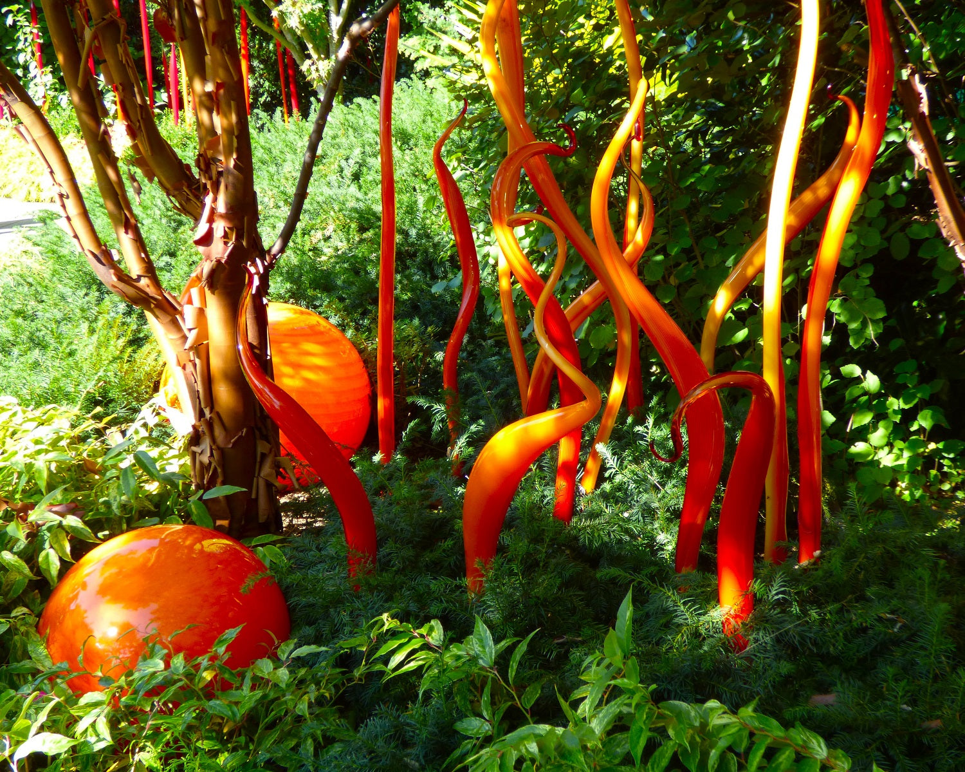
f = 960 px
<question>Whats the length of the large orange glass ball at [162, 601]
Answer in cm.</question>
<answer>62 cm</answer>
<question>Check the length of the red glass rod in background at [387, 253]. Answer in cm.</question>
<answer>156 cm</answer>
<question>Any idea how wide the red glass rod in background at [387, 253] is? Answer in cm.</question>
<answer>6 cm</answer>
<question>I'd like the distance from the camera to the curved red glass reed at [667, 351]. Answer in cm.</question>
<answer>234 cm</answer>
<question>How far does the large orange glass ball at [162, 601] lie from the point of view of this shot? Answer in cm.</question>
<answer>246 cm</answer>
